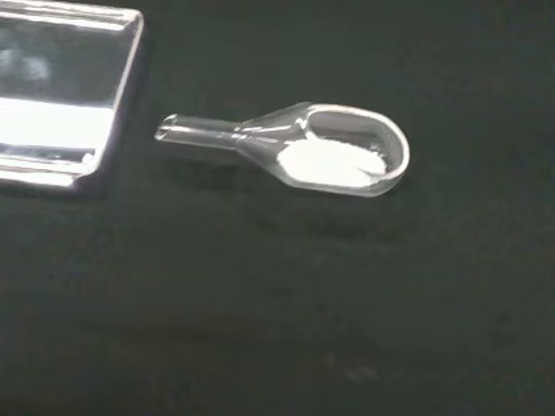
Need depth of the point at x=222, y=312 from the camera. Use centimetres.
30.9

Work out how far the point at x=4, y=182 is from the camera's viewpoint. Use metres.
0.341

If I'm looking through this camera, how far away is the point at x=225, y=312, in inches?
12.2

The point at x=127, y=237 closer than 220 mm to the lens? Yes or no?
no

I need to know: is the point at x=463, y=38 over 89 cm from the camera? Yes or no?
no

